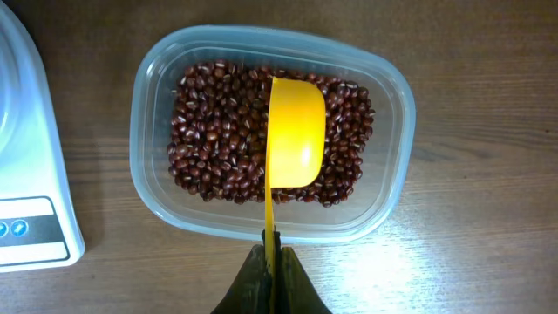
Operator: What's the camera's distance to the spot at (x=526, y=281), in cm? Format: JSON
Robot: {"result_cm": 28.0}
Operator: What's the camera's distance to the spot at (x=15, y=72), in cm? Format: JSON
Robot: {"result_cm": 18.4}
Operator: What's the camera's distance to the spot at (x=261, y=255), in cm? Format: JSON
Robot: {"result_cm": 8.3}
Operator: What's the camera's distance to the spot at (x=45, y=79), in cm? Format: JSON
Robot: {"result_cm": 20.2}
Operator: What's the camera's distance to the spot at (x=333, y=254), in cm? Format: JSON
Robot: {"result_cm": 25.8}
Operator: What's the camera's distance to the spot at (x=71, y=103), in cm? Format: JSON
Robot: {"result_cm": 21.7}
